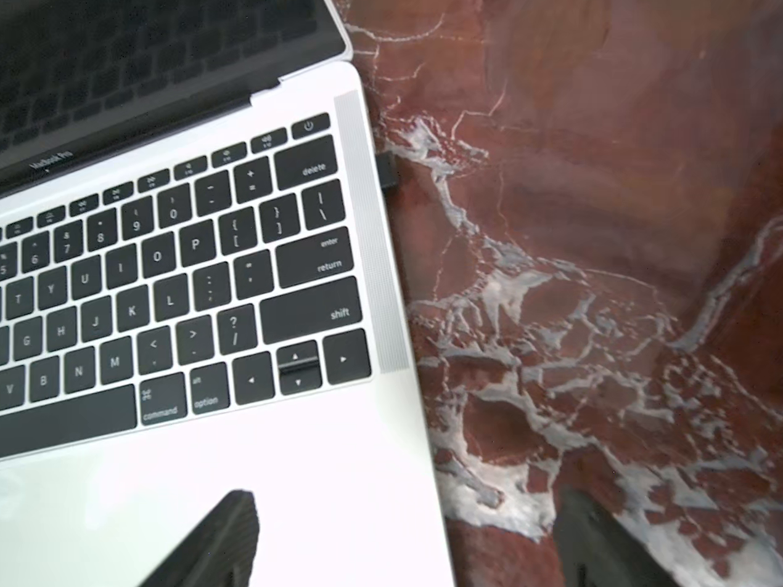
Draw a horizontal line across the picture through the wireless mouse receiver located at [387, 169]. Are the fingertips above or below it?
Below.
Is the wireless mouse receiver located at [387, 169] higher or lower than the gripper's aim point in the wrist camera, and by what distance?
Up 5.0 cm.
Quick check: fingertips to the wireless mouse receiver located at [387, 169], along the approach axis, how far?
9.9 cm.
